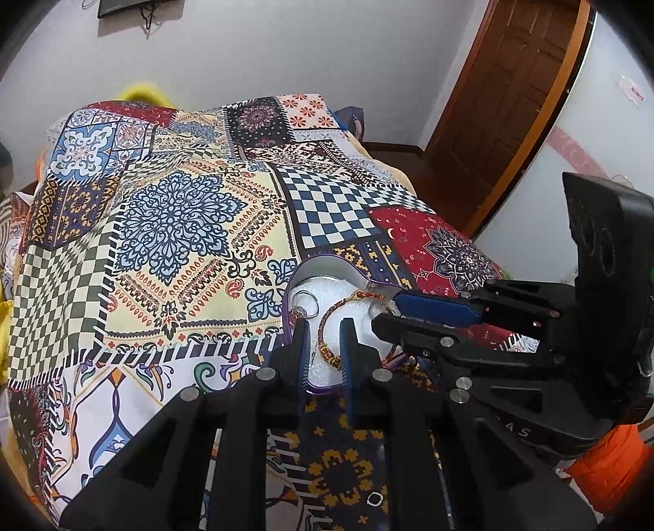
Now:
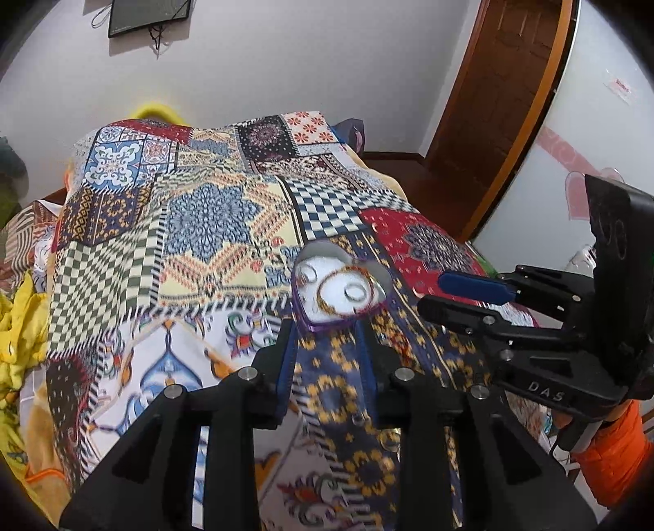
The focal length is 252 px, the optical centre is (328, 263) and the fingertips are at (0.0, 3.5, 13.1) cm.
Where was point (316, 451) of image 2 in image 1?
out of view
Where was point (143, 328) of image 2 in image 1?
[85, 380]
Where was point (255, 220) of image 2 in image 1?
[234, 221]
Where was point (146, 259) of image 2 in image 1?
[94, 277]
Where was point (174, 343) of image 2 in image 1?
[123, 408]
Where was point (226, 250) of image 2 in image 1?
[193, 265]
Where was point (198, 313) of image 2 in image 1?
[154, 361]
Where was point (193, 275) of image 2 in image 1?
[149, 302]
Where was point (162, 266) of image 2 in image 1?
[112, 287]
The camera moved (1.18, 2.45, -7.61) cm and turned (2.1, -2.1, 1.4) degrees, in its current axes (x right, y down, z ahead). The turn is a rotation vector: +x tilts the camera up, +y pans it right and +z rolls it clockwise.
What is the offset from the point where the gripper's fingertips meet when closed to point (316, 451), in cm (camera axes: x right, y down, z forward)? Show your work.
In image 1: out of view, so can't triangulate
Estimated depth ≈ 13.7 cm
Right of the camera ≈ -0.8 cm
Down from the camera ≈ 12.9 cm
Offset = (right, down, depth) - fingertips = (-0.8, 12.9, 13.7) - (0.0, 3.5, 13.1) = (-0.8, 9.4, 0.6) cm
Between the fingers? no
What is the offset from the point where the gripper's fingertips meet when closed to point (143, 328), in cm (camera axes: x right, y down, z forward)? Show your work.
In image 1: (85, 380)
Lens distortion: too large to triangulate
Estimated depth ≈ 16.3 cm
Right of the camera ≈ -15.4 cm
Down from the camera ≈ 5.4 cm
Offset = (right, down, depth) - fingertips = (-15.4, 5.4, 16.3) - (0.0, 3.5, 13.1) = (-15.4, 1.9, 3.2) cm
Between the fingers? no
